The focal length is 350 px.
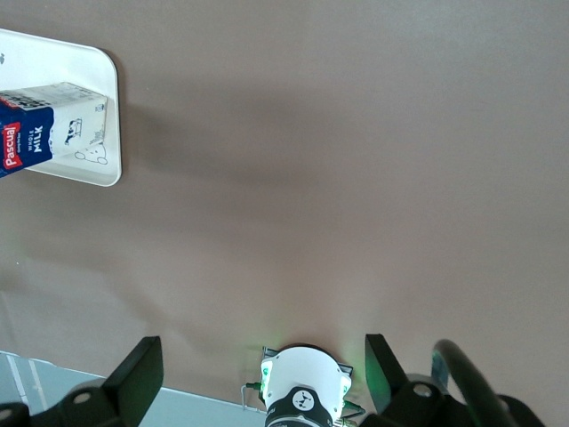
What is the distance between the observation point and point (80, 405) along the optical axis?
0.100 meters

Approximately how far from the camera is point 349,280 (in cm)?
60.5

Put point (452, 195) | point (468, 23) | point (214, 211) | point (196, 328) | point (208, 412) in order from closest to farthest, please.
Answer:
point (468, 23) < point (452, 195) < point (214, 211) < point (196, 328) < point (208, 412)

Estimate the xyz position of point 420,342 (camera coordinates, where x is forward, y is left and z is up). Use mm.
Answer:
(639, -249, -239)

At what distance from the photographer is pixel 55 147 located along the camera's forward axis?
46.4 cm

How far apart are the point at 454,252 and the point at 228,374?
543mm

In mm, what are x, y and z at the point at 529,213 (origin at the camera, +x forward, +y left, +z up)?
(504, -359, 3)

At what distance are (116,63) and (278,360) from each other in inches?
23.52

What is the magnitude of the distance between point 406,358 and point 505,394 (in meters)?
0.204

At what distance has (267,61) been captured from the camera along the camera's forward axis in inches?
18.64

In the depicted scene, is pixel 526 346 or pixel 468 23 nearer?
pixel 468 23

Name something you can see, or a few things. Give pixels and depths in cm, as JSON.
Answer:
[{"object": "milk", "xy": [53, 124], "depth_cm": 44.3}]

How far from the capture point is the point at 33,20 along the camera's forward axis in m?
0.498

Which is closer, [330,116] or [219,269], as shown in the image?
[330,116]

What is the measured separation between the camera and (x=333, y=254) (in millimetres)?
588

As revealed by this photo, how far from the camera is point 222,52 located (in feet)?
1.565

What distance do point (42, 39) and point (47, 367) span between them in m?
0.781

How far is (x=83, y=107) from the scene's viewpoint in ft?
1.580
